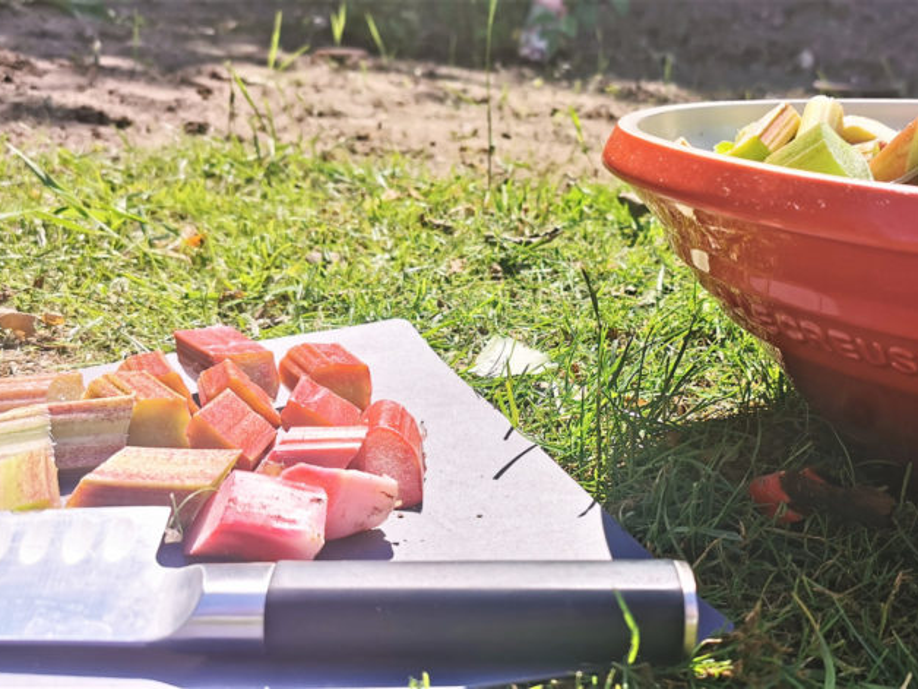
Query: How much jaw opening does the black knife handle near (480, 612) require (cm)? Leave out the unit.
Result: 2.6
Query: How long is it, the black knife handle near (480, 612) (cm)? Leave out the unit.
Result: 11.2
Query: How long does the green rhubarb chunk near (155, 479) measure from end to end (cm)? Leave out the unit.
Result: 5.1
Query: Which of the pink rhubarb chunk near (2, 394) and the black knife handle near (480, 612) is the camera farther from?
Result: pink rhubarb chunk
